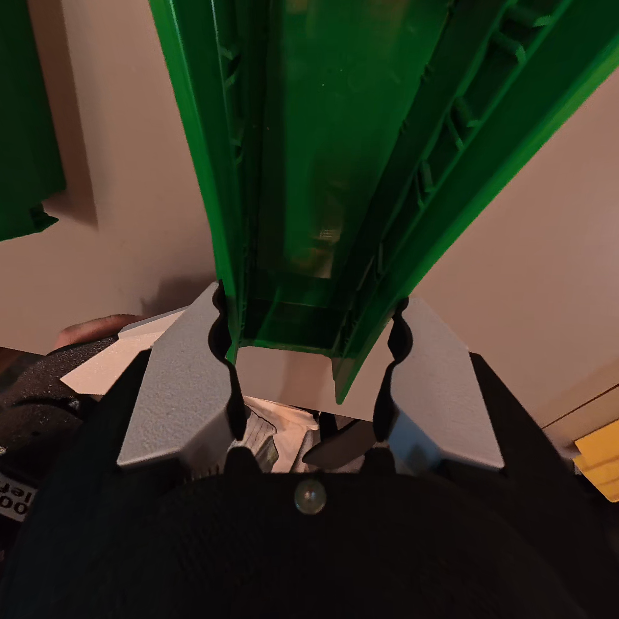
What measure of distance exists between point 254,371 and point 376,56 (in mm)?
367

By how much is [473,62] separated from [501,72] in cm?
1.7

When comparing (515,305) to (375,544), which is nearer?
(375,544)

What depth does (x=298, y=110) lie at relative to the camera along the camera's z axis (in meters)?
0.139

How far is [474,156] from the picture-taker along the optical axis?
0.284 feet

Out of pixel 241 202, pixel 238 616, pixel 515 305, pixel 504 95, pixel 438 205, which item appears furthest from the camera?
pixel 515 305

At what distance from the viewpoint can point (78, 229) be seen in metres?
0.268

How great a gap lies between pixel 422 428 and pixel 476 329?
0.338 meters

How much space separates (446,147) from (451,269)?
219 millimetres

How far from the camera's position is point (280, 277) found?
8.54 inches

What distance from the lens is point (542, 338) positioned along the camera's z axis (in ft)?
1.164

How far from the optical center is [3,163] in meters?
0.179

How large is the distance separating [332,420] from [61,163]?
2.027 ft

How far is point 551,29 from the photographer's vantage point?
0.227 feet

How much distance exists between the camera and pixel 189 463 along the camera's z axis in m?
0.063

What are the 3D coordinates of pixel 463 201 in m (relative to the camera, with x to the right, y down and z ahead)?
(0.050, -0.035, 0.088)

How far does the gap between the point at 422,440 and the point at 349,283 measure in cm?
14.8

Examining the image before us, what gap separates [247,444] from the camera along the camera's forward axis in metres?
0.479

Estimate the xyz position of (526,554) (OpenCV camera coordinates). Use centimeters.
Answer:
(3.5, 4.0, 4.4)

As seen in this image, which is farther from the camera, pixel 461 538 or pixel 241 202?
pixel 241 202

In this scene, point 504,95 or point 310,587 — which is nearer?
point 310,587

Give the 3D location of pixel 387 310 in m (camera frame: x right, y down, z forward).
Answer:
(0.037, 0.000, 0.129)

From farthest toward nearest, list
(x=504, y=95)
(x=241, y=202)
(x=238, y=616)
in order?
(x=241, y=202)
(x=504, y=95)
(x=238, y=616)
